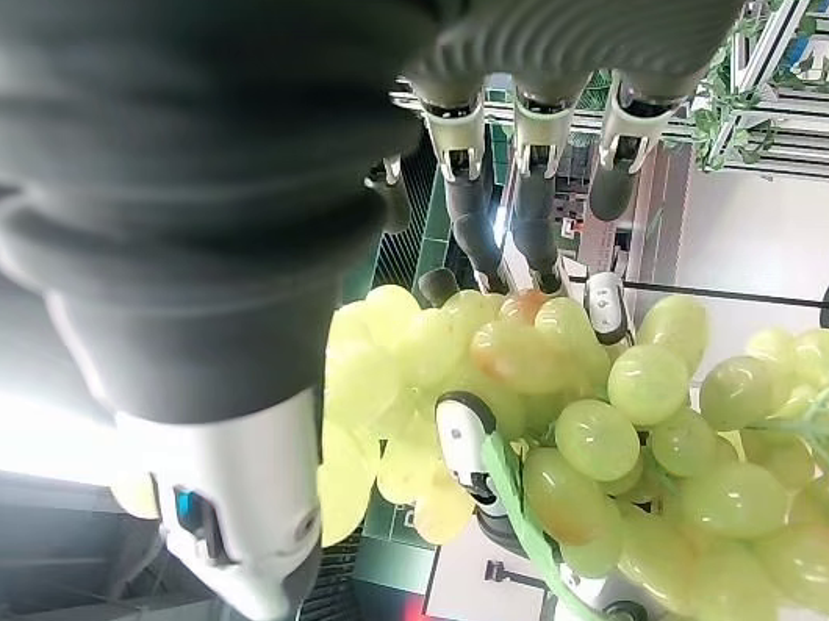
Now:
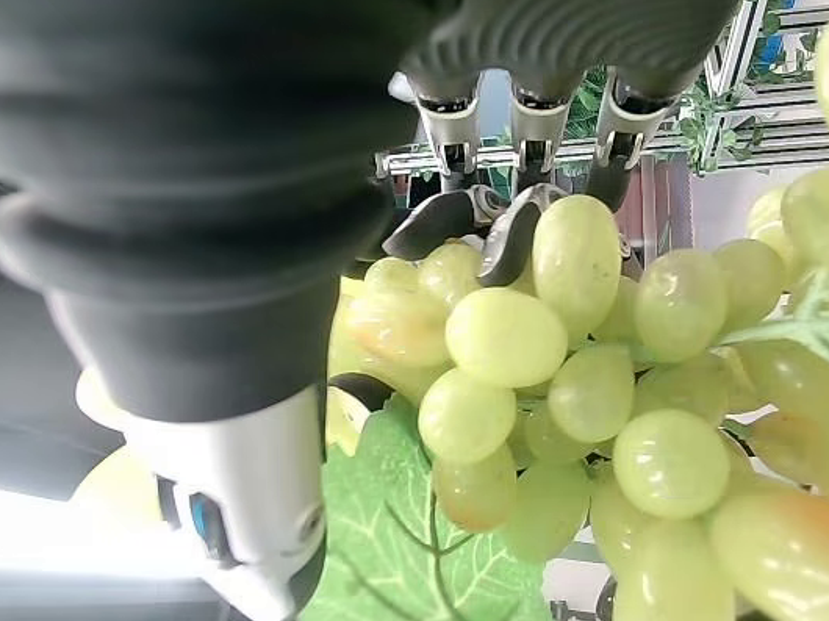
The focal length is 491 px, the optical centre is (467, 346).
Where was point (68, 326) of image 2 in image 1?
on the gripper
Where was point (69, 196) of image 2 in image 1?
on the gripper
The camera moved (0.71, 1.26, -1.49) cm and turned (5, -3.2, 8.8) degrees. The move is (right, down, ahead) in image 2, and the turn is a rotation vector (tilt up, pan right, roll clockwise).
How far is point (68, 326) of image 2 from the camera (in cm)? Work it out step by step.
Same point in image 1: it moves with the camera, so can't triangulate
Depth by eye ≈ 6.0 cm
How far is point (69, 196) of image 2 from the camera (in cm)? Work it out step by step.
Same point in image 1: it moves with the camera, so can't triangulate
Depth by eye ≈ 4.8 cm
